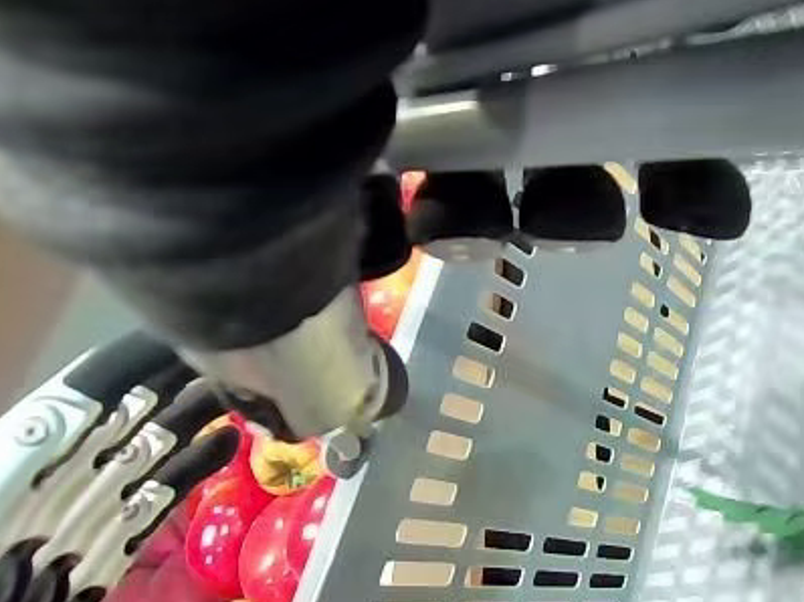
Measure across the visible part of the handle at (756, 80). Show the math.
Physical size ≈ 1.3 cm
Endpoints: (752, 39), (764, 153)
Size in pixels = √((764 - 752)² + (153 - 39)²) = 115 px
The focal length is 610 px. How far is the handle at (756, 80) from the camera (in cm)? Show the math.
Distance = focal length · physical size / size in pixels = 610 · 1.3 / 115 = 6.9 cm
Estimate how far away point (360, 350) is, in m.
0.097
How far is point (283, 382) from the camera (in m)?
0.088
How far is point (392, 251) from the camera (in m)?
0.117
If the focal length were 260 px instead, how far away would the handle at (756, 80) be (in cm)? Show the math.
Distance = focal length · physical size / size in pixels = 260 · 1.3 / 115 = 2.9 cm
